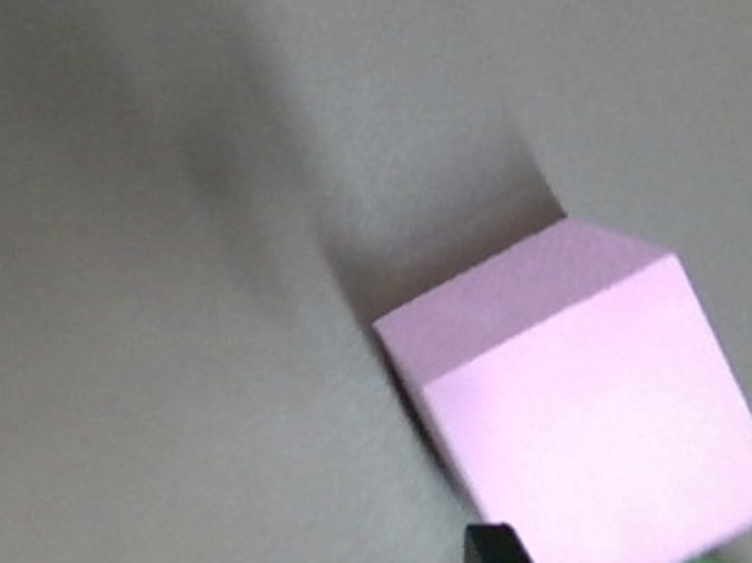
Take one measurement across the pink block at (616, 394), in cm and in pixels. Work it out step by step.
Real span ≈ 6.1 cm
Edge pixels: (454, 480), (718, 342)
Span in pixels = sqrt((718 - 454)^2 + (480 - 342)^2) = 298 px
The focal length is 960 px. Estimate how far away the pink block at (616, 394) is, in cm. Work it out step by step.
Distance = focal length * real span / span in pixels = 960 * 6.1 / 298 = 19.7 cm
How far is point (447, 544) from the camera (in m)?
0.26
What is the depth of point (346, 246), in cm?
25.4
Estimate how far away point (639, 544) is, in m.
0.20
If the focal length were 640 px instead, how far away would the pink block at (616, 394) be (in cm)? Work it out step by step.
Distance = focal length * real span / span in pixels = 640 * 6.1 / 298 = 13.1 cm
